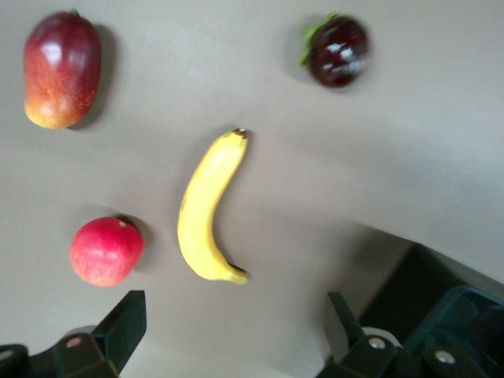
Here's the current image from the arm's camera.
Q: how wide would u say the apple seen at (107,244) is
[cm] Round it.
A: 7 centimetres.
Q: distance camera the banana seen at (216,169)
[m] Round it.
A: 0.32 metres.
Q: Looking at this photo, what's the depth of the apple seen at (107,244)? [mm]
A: 334 millimetres.
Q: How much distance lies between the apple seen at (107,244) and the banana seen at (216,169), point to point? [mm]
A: 147 millimetres.
